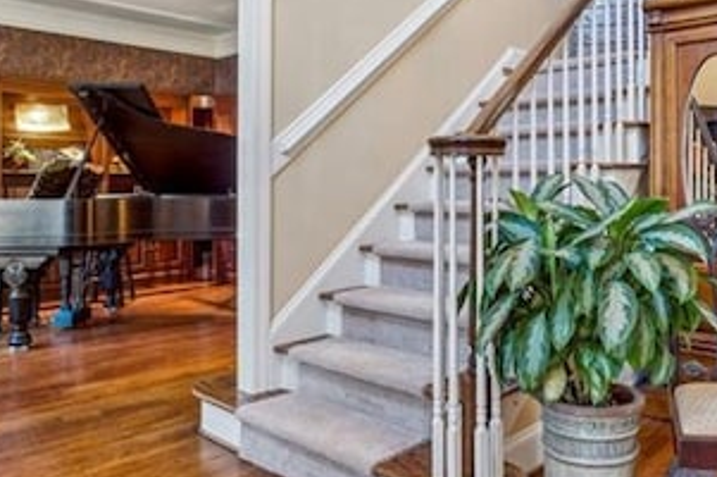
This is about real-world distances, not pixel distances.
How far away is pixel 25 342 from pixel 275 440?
2867 millimetres

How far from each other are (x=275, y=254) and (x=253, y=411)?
635 mm

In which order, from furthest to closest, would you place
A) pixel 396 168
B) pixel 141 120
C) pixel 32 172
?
pixel 32 172
pixel 141 120
pixel 396 168

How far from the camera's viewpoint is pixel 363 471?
2.28 m

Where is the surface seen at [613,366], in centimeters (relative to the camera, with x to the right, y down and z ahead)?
(69, 34, 174)

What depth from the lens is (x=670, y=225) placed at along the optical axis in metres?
1.76

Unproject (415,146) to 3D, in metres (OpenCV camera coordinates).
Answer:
(0.33, -0.50, 3.56)

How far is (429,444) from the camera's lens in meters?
2.32

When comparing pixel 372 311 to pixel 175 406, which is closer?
pixel 372 311

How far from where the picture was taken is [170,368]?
4.26 metres

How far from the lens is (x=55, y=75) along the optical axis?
6.74m

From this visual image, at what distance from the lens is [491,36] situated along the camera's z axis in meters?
4.00

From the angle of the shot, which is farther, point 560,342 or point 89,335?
point 89,335

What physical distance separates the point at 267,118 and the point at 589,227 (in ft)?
5.22

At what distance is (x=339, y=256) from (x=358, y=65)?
93 cm

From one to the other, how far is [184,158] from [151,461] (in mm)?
2688

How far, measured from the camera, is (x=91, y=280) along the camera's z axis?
19.3 ft

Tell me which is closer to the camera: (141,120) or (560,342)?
(560,342)

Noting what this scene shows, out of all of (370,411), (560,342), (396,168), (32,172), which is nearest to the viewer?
(560,342)

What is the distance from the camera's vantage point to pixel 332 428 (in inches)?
101

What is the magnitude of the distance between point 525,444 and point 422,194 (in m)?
1.49

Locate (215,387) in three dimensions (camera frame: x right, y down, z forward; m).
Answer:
(-0.59, 0.64, 3.19)

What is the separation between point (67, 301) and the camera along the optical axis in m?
5.55
